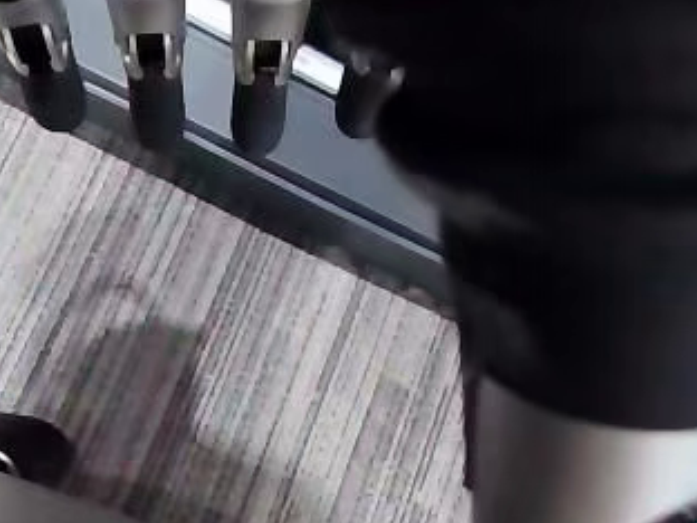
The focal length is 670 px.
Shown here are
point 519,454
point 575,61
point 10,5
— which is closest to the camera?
point 575,61

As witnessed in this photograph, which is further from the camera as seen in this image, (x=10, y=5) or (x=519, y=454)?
(x=10, y=5)

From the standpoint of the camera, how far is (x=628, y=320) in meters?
0.071

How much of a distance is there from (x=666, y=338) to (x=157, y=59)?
0.481ft

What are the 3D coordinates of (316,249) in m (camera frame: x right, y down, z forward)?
(-0.031, -0.011, 0.608)

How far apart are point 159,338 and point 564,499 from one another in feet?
1.631

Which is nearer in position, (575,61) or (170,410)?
(575,61)

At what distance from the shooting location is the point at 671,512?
0.087 m

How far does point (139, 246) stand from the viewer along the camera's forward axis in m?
0.555

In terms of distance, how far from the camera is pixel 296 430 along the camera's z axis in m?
0.572

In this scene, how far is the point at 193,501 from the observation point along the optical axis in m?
0.528

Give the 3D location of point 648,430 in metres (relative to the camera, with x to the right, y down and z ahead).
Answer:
(0.031, 0.018, 0.078)

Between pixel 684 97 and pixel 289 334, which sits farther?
pixel 289 334

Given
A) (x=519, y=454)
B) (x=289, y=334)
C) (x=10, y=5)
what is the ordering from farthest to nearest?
1. (x=289, y=334)
2. (x=10, y=5)
3. (x=519, y=454)

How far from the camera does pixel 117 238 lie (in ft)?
1.803

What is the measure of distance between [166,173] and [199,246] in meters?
0.071

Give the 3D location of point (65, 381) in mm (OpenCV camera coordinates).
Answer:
(-228, 96, 511)

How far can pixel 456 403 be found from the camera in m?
0.631

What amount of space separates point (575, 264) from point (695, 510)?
4.3 cm

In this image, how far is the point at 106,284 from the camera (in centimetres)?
53.9

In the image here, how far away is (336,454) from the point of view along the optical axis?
58.0 cm

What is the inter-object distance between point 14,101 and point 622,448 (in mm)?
578

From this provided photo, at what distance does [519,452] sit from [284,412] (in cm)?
50.4
